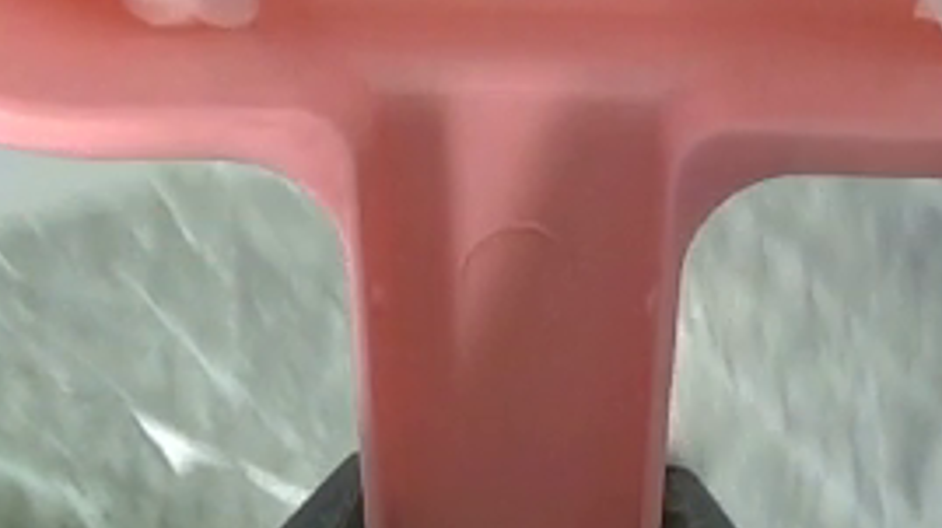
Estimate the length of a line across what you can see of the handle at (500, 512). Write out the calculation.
Actual size ≈ 2.5 cm
Edges: (369, 518), (656, 506)
Apparent size = √((656 − 369)² + (518 − 506)²) = 287 px
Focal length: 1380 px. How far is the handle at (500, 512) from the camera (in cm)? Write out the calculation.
Depth = focal length × actual size / apparent size = 1380 × 2.5 / 287 = 12.0 cm
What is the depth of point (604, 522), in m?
0.119
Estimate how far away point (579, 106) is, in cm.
10.8
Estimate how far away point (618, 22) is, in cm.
11.7
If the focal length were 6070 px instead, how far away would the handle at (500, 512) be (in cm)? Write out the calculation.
Depth = focal length × actual size / apparent size = 6070 × 2.5 / 287 = 52.9 cm
